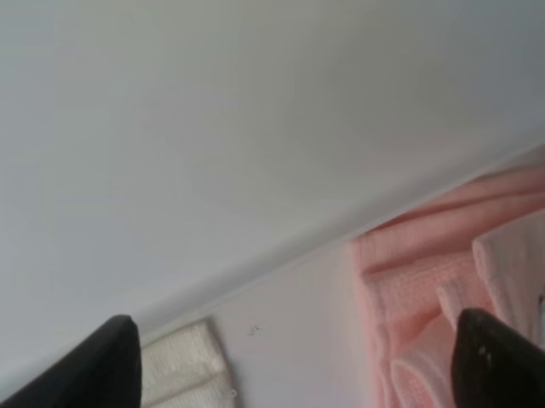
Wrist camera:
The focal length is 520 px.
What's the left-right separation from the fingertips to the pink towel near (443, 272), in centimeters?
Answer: It's 6.8 cm to the right.
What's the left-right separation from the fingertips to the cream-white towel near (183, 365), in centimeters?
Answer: It's 4.1 cm to the left.
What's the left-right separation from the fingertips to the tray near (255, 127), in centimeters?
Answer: It's 1.1 cm to the left.
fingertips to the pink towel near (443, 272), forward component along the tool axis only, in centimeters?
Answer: 9.2 cm forward.
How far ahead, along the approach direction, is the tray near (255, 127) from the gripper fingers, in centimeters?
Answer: The tray near (255, 127): 9.3 cm.
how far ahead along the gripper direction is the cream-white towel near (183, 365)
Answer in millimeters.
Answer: 66 mm more.
